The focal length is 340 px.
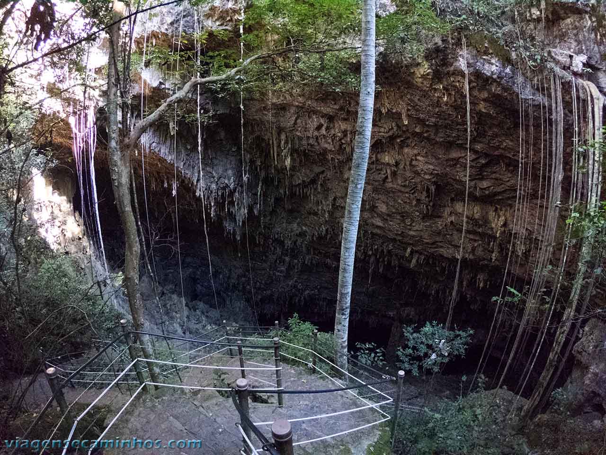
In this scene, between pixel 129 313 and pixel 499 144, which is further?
pixel 129 313

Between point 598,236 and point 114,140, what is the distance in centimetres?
628

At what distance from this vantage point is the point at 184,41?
22.0ft

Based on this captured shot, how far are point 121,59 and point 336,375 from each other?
573 centimetres

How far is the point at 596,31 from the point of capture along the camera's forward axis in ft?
17.4

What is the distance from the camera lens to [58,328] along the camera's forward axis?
6.31 meters

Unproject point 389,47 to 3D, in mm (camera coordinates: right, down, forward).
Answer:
(1534, -3181, 5938)

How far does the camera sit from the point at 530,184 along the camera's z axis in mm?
6395

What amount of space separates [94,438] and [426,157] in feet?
22.8

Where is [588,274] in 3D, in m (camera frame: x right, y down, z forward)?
(4.22, 0.69, 4.97)

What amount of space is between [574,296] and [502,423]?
227cm

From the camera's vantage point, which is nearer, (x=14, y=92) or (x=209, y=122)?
(x=14, y=92)

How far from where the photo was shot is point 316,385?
4.51m

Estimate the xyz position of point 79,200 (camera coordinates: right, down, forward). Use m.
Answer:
(-6.22, -0.76, 9.35)

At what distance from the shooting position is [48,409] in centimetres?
423

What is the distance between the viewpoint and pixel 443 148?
686 centimetres

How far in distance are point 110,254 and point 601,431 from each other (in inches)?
466

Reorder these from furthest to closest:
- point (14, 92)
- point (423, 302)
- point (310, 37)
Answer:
point (423, 302)
point (310, 37)
point (14, 92)

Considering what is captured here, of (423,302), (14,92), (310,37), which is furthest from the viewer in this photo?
(423,302)

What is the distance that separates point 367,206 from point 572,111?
4208mm

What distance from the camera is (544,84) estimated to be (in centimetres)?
548

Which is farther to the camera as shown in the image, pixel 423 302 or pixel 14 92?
pixel 423 302

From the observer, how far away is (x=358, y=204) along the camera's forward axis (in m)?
4.82
